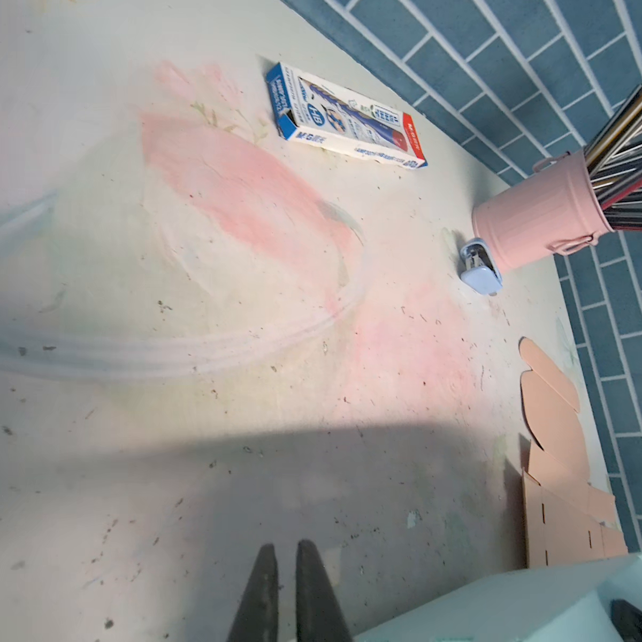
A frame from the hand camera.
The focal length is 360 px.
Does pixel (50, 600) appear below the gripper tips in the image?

Yep

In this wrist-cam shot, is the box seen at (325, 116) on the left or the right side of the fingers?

Right

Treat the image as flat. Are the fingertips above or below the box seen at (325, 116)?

Below

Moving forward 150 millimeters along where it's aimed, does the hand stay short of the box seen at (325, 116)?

Yep

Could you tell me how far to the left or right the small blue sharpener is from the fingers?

Right: 223 millimeters

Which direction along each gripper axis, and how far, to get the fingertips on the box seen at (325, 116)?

Right: 36 millimeters, up: 114 millimeters and forward: 271 millimeters

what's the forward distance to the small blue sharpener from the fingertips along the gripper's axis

324 millimeters

